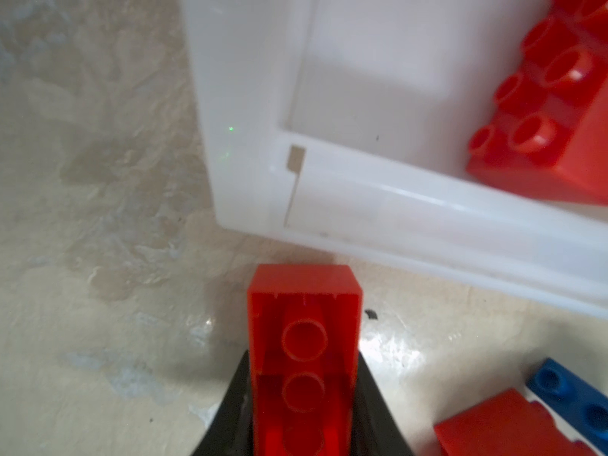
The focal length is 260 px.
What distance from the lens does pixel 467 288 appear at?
0.100 metres

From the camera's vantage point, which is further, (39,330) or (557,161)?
(39,330)

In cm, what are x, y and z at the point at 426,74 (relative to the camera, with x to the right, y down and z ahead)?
(4.0, -4.8, 8.2)

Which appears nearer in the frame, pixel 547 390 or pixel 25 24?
pixel 25 24

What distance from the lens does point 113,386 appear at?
0.321 ft

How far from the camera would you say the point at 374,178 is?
46 millimetres

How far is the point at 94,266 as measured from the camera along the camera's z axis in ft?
0.295

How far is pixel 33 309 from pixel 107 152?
0.192 feet

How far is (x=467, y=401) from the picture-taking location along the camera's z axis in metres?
0.109

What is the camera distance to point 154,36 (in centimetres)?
7.9

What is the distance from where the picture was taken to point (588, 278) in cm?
5.9

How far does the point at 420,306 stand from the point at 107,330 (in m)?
0.116

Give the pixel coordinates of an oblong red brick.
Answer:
(305, 304)

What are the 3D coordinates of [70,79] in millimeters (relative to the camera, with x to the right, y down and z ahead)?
(-72, -43, 79)

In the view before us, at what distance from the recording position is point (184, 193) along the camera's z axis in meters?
0.088

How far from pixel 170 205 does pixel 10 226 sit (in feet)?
0.171

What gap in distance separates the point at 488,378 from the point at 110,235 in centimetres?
15.6
